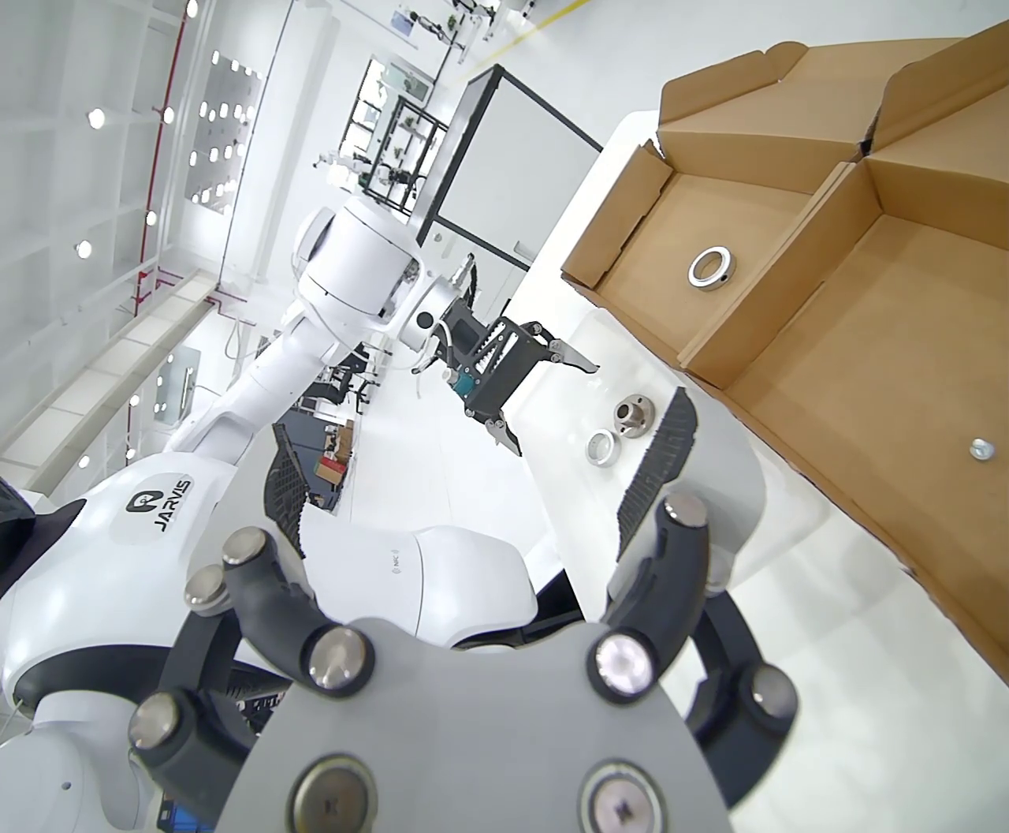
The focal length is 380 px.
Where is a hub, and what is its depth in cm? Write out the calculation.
Location: (631, 414)
Opposite edges: (634, 394), (634, 438)
Apparent span = 438 - 394 = 44 px
True span ≈ 5.4 cm
Depth = focal length × true span / apparent span = 380 × 5.4 / 44 = 46.6 cm
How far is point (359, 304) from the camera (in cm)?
34.3
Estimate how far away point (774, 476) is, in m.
0.314
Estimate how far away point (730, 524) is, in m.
0.072
